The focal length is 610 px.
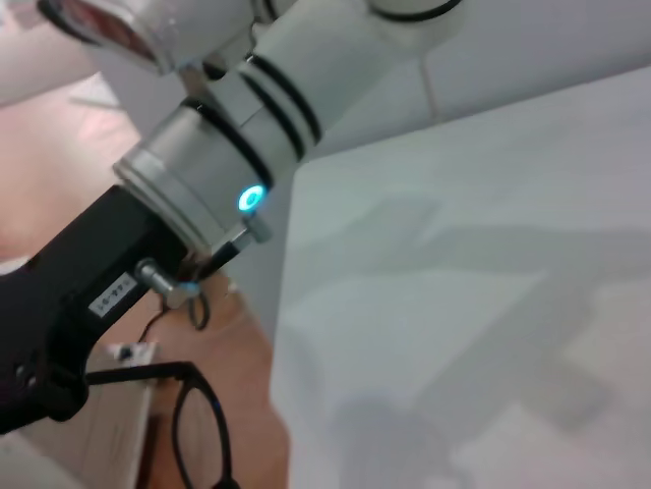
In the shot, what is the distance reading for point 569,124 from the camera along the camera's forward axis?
2.349 ft

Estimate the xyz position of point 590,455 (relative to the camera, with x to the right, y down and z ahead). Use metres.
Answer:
(0.173, 0.141, 0.417)

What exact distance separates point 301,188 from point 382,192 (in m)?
0.115

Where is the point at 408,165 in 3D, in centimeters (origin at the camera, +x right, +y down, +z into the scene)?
(9.2, -9.8, 74.7)

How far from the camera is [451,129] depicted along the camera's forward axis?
2.554 feet

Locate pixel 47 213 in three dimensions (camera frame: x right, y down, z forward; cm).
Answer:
(-111.5, -12.8, 243.1)

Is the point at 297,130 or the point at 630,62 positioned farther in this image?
the point at 630,62

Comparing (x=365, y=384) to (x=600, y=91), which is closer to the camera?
(x=365, y=384)

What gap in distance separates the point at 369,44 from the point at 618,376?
30.1 cm

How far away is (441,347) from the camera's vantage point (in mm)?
526

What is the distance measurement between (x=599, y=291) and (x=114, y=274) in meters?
0.392

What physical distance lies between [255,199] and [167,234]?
0.179 ft

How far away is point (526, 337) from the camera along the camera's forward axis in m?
0.508

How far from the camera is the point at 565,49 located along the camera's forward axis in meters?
0.771

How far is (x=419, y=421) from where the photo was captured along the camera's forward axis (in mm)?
480

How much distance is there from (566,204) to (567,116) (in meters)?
0.162

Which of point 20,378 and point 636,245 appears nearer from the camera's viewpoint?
point 20,378

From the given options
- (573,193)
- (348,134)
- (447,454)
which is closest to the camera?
(447,454)

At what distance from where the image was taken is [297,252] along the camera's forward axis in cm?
68.5

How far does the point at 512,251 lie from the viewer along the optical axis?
1.930 ft

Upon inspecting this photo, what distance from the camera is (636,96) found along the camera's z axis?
720 millimetres

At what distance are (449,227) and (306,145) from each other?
1.012 ft

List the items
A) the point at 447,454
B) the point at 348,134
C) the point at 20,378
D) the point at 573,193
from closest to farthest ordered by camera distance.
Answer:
1. the point at 20,378
2. the point at 447,454
3. the point at 573,193
4. the point at 348,134
